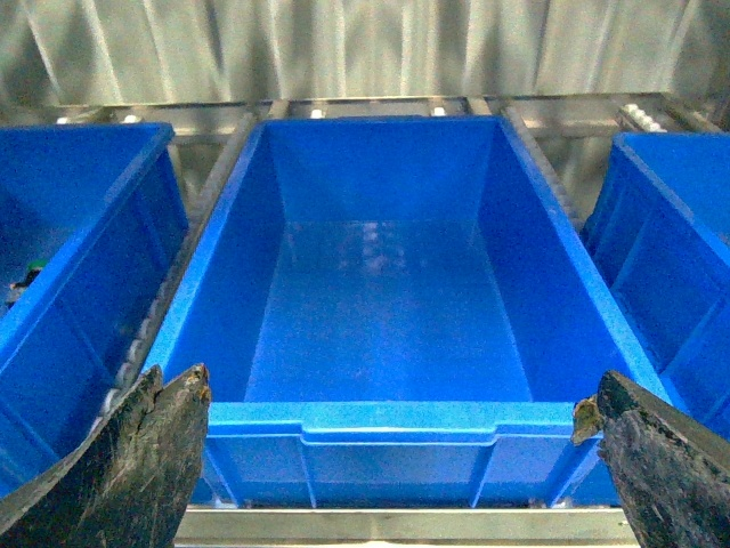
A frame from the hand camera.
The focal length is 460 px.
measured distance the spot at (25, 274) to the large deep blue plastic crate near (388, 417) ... 67.8 centimeters
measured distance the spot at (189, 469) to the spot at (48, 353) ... 39.3 centimeters
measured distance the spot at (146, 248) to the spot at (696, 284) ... 62.4 centimeters
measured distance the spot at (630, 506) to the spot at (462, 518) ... 33.2 centimeters
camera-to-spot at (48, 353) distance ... 39.8 centimeters
